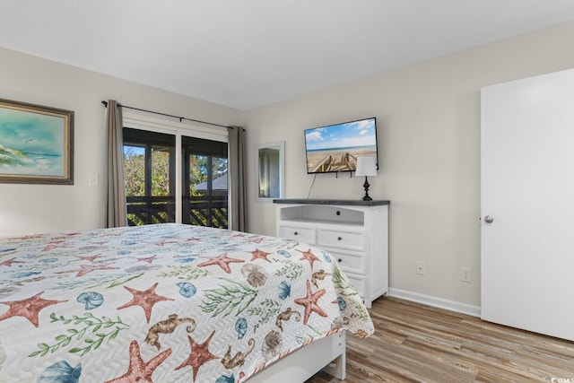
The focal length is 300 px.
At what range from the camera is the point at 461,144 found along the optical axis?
268 centimetres

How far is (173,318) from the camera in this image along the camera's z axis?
0.93 metres

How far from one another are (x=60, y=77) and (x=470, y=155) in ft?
12.9

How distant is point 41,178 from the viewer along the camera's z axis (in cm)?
281

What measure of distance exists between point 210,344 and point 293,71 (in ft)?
9.24

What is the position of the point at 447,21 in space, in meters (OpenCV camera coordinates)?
(1.21, -1.27, 2.24)

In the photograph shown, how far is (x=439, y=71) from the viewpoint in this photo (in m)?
2.81

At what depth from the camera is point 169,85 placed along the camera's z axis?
3.55 meters

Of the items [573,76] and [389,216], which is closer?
[573,76]

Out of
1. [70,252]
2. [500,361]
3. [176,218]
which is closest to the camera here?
[70,252]

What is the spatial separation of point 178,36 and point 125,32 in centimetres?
41

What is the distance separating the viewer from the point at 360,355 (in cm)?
193

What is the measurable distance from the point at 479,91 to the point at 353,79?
1.27 meters

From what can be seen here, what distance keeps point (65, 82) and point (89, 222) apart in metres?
1.42

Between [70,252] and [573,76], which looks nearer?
[70,252]

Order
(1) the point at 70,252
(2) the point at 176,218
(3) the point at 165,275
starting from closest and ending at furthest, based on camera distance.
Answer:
(3) the point at 165,275 → (1) the point at 70,252 → (2) the point at 176,218

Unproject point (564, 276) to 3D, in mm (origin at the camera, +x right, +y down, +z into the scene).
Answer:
(1976, 607, 2121)

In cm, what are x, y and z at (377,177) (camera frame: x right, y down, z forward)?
(97, -15, 321)

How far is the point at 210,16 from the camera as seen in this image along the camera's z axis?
2.16 metres

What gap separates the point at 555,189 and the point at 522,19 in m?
1.28

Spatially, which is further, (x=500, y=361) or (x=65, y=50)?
(x=65, y=50)

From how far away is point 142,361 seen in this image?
0.86m

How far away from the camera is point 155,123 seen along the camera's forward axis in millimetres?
3625
